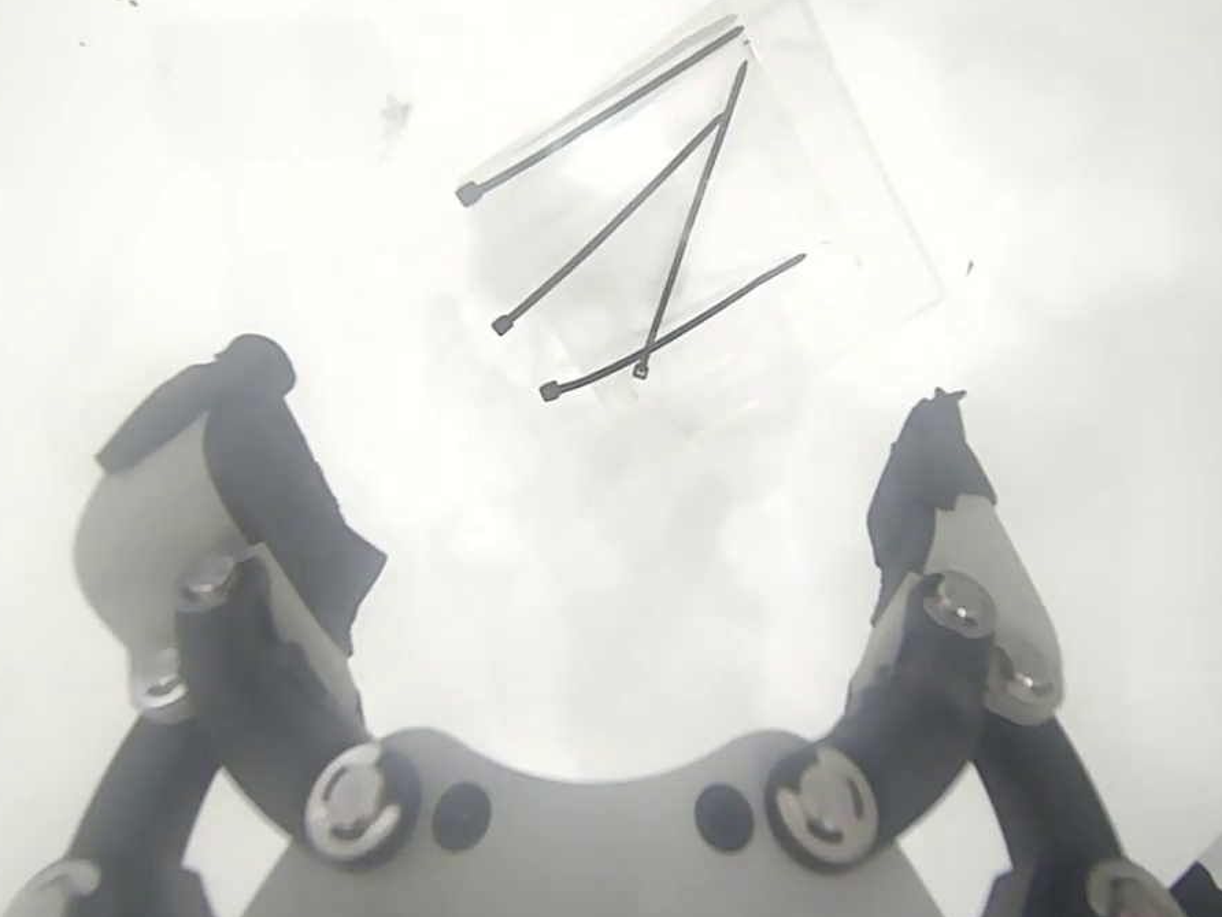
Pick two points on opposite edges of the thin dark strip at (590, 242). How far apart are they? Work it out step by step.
True size ≈ 9.8 cm
Endpoints: (494, 331), (718, 124)
Size in pixels = √((718 - 494)² + (331 - 124)²) = 305 px
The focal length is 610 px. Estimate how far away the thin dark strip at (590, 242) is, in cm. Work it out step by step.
Distance = focal length × true size / size in pixels = 610 × 9.8 / 305 = 19.6 cm
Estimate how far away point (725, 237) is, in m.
0.20
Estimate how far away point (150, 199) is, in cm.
19.8
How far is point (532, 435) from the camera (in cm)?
21.7
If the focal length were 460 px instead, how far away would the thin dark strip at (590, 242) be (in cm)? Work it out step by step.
Distance = focal length × true size / size in pixels = 460 × 9.8 / 305 = 14.8 cm
